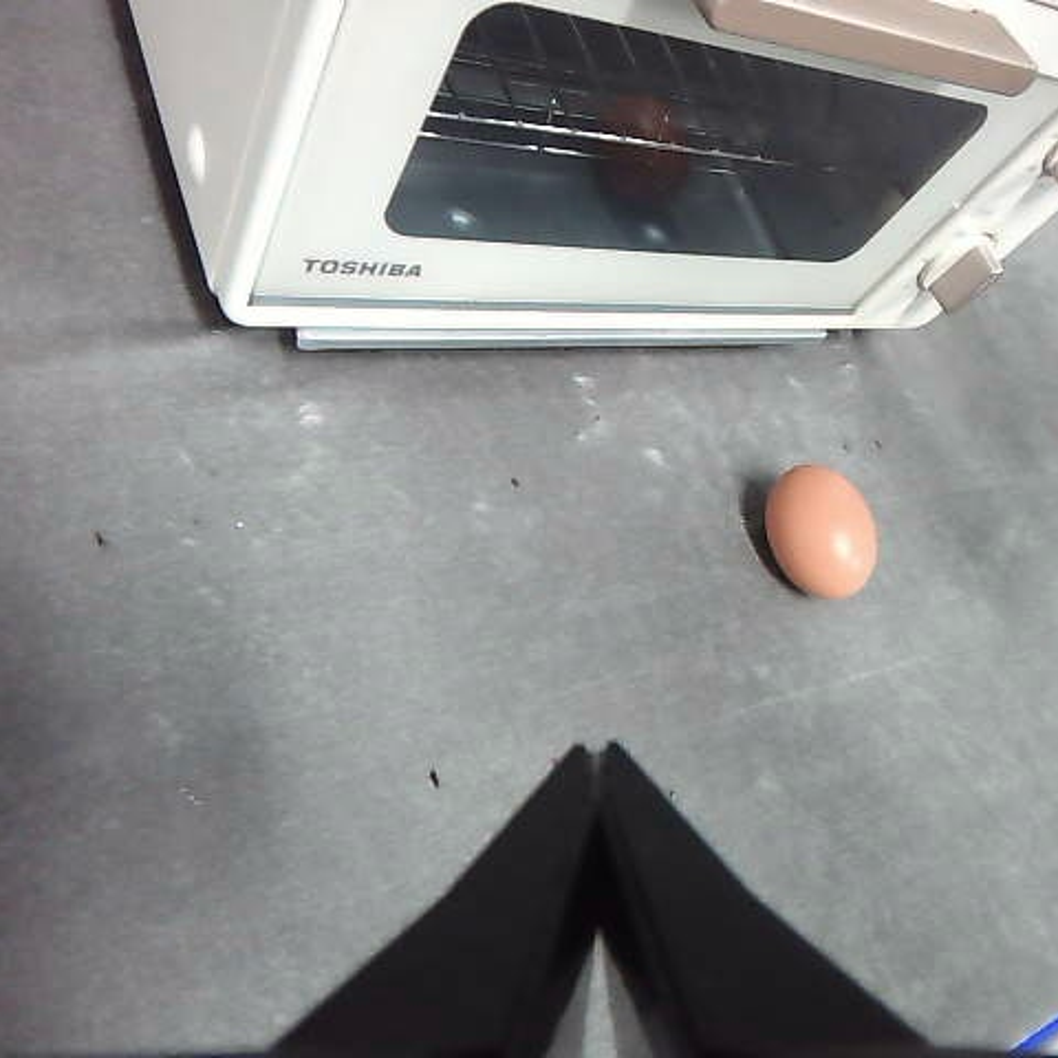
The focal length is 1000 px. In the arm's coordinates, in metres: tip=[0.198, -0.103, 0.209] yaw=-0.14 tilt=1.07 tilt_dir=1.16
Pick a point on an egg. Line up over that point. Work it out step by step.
Egg: at (818, 523)
Spot straight below the gripper: (289, 1050)
Gap right in the picture: about 0.175 m
Gap up in the picture: about 0.203 m
Picture right, in the arm's axes = (cos(yaw), sin(yaw)) = (cos(-0.14), sin(-0.14)) = (0.990, -0.140)
Picture up, in the arm's axes = (-sin(yaw), cos(yaw)) = (0.140, 0.990)
Move = gap right * picture right + gap up * picture up = 0.175 * (0.990, -0.140) + 0.203 * (0.140, 0.990) = (0.202, 0.176) m
Target = tip + move = (0.198, -0.103) + (0.202, 0.176) = (0.400, 0.073) m
Length of the move = sqrt(0.202^2 + 0.176^2) = 0.268 m
Lined up before moving (within 0.02 m)? 0.268 >= 0.02, so no
